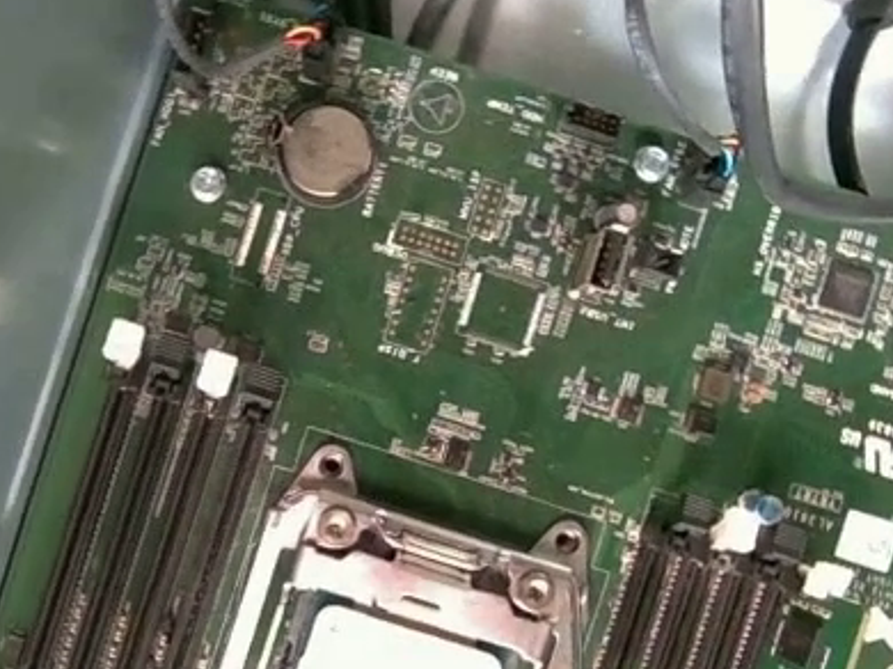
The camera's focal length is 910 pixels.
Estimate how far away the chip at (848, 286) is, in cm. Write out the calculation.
Real span ≈ 1.3 cm
Endpoints: (839, 315), (857, 261)
Span in pixels = √((857 − 839)² + (315 − 261)²) = 57 px
Depth = focal length × real span ÷ span in pixels = 910 × 1.3 ÷ 57 = 20.8 cm
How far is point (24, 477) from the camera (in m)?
0.200
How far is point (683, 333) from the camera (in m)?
0.206
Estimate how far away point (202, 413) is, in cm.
20.1
